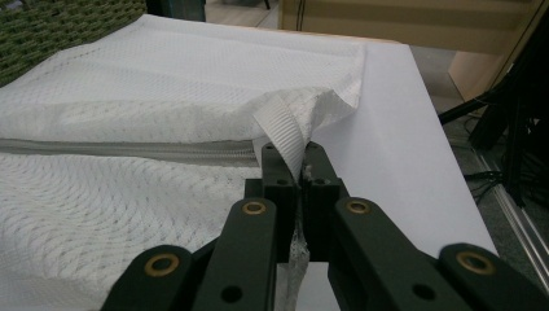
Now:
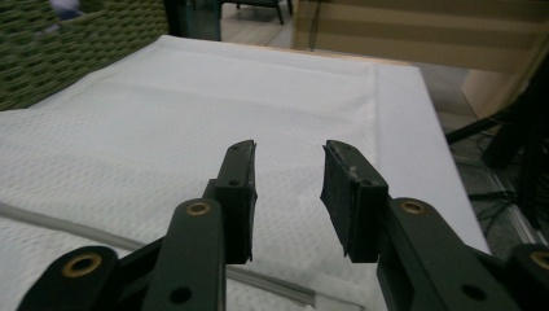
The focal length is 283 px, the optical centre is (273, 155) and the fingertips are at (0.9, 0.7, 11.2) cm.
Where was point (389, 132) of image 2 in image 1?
[379, 112]
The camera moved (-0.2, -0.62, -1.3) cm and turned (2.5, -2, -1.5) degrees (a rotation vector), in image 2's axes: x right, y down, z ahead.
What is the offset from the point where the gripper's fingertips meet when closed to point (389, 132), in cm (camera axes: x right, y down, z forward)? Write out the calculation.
Same point in image 1: (379, 112)
Lens distortion: small
Corrected for the turn = (379, 112) rotated by (-2.5, 2, 1.5) degrees = (391, 127)
Disparity in y = 127 − 132 = -5 px, too small to triangulate
Depth by eye ≈ 30.7 cm
Right of the camera = (x − centre x) × depth ÷ focal length = (389 − 273) × 30.7 ÷ 283 = 12.6 cm
Down from the camera = (y − centre y) × depth ÷ focal length = (132 − 155) × 30.7 ÷ 283 = -2.5 cm
Offset = (right, down, depth) − fingertips = (12.6, -2.5, 30.7) − (0.9, 0.7, 11.2) = (11.7, -3.2, 19.5) cm
Between the fingers? no
